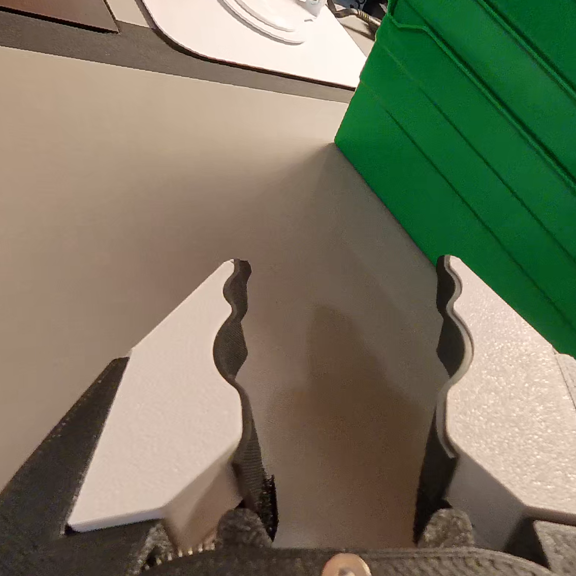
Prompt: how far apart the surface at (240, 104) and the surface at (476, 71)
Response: about 15.5 centimeters

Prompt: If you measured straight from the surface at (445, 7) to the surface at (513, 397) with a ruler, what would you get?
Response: about 22.8 centimeters

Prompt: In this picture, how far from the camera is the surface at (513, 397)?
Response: about 7.4 centimeters

